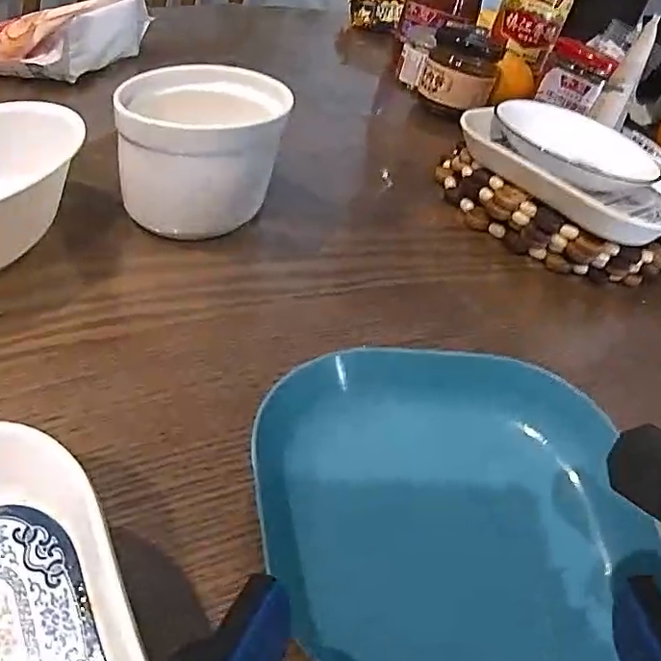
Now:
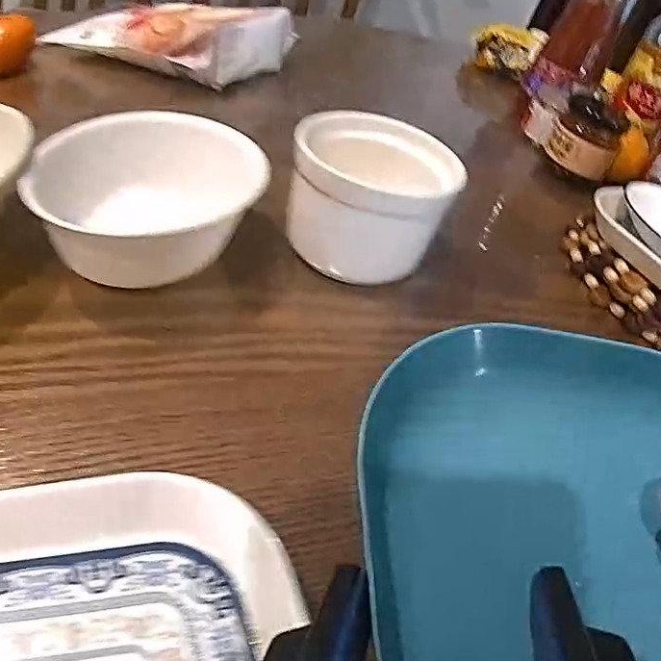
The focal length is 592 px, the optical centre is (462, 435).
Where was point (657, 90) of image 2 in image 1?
[535, 16]
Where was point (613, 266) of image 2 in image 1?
[488, 185]
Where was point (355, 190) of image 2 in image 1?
[172, 134]
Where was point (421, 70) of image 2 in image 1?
[294, 37]
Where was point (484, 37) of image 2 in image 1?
out of view
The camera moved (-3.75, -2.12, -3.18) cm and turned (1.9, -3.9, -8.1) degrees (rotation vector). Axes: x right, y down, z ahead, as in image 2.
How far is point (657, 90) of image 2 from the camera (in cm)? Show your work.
Match in image 1: (535, 16)
Lens distortion: too large to triangulate
Depth by eye ≈ 46.9 cm
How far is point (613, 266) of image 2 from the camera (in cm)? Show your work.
Match in image 1: (488, 185)
Lens distortion: too large to triangulate
Depth by eye ≈ 34.7 cm
